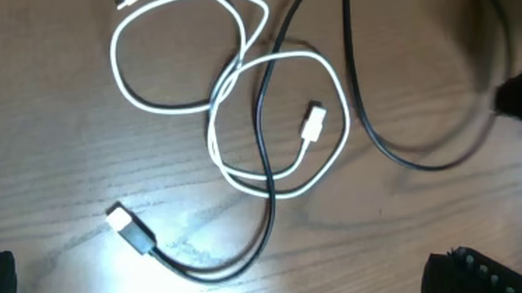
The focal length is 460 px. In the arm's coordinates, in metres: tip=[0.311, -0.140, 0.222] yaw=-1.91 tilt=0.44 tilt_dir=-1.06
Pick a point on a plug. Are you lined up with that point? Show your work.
Plug: pixel (133, 228)
Spot straight below the gripper: (122, 120)
Gap right in the picture ≈ 0.005 m
Gap up in the picture ≈ -0.079 m
Picture right, in the arm's axes = (cos(yaw), sin(yaw)) = (cos(-1.91), sin(-1.91)) = (-0.333, -0.943)
Picture up, in the arm's axes = (-sin(yaw), cos(yaw)) = (0.943, -0.333)
Move = gap right * picture right + gap up * picture up = 0.005 * (-0.333, -0.943) + (-0.079) * (0.943, -0.333) = (-0.076, 0.022) m
New position = tip + move = (0.311, -0.140) + (-0.076, 0.022) = (0.235, -0.118) m
Length of the move = sqrt((-0.076)^2 + 0.022^2) = 0.079 m
Lined up (within 0.02 m)? 0.079 >= 0.02, so no
